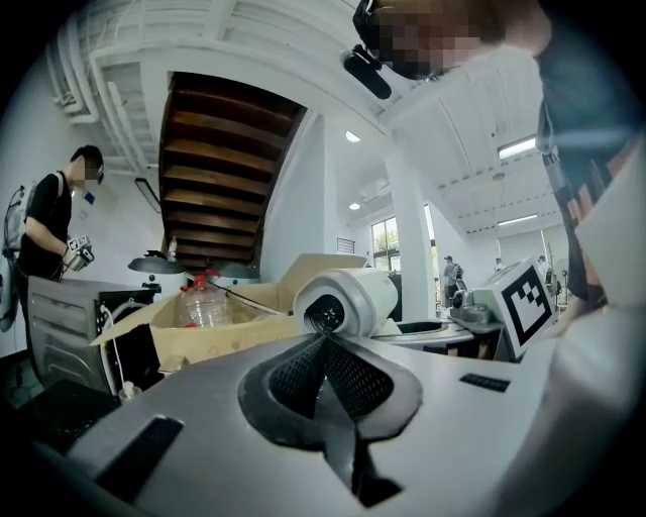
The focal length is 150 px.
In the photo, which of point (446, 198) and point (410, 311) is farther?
point (446, 198)

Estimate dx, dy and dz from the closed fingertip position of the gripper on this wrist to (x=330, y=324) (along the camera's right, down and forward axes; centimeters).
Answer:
(-0.3, -0.2, 0.1)

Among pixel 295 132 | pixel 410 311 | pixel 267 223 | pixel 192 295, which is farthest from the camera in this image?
pixel 267 223

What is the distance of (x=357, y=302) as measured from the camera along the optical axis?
0.100m

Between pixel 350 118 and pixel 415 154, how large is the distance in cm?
127.9

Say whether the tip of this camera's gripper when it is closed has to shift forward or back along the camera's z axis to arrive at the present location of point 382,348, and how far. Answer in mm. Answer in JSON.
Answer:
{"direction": "back", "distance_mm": 34}

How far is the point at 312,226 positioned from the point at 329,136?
81.2 centimetres

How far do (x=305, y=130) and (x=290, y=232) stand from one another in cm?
125.4

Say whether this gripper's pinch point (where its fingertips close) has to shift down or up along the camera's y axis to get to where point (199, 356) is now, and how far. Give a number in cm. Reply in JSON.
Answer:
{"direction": "down", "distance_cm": 21.0}

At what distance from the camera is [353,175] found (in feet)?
7.595

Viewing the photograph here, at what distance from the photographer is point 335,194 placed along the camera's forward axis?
982mm

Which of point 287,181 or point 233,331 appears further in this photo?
point 287,181

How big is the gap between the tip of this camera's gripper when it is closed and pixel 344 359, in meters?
0.030

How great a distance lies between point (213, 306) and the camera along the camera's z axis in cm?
57.6

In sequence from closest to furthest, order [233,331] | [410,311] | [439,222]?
[233,331], [410,311], [439,222]

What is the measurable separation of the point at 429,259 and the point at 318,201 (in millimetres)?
1029

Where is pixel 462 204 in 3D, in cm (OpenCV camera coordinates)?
(337.5, -129.8, 284.5)

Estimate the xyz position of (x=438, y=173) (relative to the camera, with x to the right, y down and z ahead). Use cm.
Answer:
(197.5, -146.5, 207.2)

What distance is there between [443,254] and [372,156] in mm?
4735

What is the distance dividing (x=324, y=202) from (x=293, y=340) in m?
0.915

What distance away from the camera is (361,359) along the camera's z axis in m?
0.069

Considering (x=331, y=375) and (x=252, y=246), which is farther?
(x=252, y=246)

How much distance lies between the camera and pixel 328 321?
113mm

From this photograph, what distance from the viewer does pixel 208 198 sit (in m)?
1.504

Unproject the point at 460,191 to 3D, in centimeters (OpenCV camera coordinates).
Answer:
(264.9, -129.0, 223.1)

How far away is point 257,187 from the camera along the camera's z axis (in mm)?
1647

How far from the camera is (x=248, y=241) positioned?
86.28 inches
